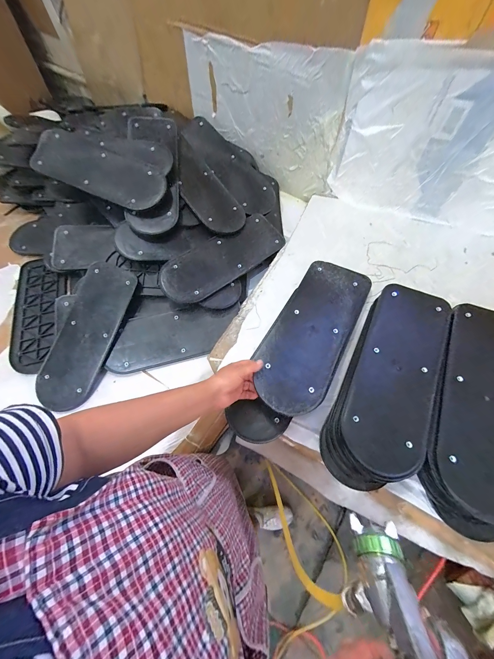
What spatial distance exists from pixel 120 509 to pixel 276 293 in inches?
22.71

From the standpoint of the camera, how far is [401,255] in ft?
2.311

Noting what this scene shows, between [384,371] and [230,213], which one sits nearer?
[384,371]

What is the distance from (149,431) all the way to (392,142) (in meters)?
0.923

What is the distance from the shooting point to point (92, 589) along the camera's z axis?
0.158 meters

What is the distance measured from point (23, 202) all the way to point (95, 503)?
115.9cm

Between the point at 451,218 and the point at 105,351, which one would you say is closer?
the point at 105,351

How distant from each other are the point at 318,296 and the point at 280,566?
1111 mm

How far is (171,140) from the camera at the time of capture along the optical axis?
0.777 metres

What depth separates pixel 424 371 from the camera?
19.78 inches

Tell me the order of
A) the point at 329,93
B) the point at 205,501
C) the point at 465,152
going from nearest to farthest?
the point at 205,501
the point at 465,152
the point at 329,93

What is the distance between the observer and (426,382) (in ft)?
1.619

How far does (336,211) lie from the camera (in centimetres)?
78.9

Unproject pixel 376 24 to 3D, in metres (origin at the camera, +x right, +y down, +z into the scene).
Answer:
(0.294, -0.695, 0.548)

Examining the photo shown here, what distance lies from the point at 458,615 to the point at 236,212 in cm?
162.9

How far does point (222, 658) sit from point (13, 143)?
137.9 centimetres

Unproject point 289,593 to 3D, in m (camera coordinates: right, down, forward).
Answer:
(0.163, 1.023, 0.932)

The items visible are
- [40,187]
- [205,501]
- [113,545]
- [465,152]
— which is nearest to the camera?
[113,545]

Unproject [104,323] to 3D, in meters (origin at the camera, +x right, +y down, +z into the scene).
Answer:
(-0.395, -0.018, 0.667)

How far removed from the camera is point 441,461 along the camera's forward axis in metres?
0.432

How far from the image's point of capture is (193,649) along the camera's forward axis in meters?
0.177

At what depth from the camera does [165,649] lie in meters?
0.161

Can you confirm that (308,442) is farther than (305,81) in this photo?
No
